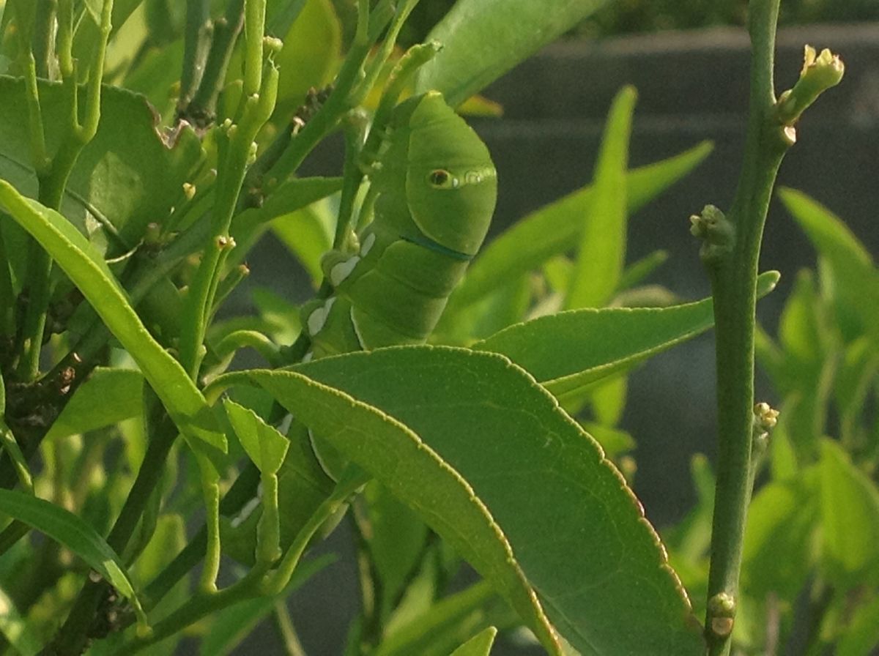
need distance the green stem @ column 223, row 219 to the large green leaf @ column 602, row 340
I need it in centimeters. No need to be exact. Say it as you would aloud. Three centimetres
Tell me how far into the scene the unopened bud cluster @ column 809, row 83 sits, measured from the camera. I need it in centimeters. No need to be exact. Say it as you would aloud. Twelve centimetres
